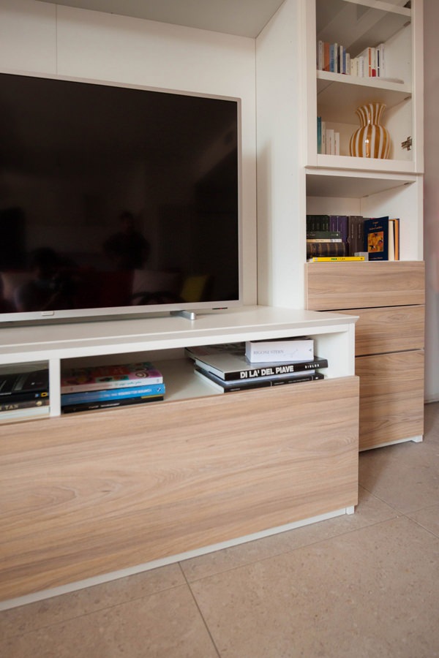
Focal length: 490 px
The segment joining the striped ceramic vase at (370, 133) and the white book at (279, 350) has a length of 0.95 m.
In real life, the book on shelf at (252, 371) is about 0.35 m long.
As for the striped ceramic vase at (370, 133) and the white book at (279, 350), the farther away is the striped ceramic vase.
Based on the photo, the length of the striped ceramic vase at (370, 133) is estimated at 0.20 m.
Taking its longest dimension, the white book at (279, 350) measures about 0.18 m.
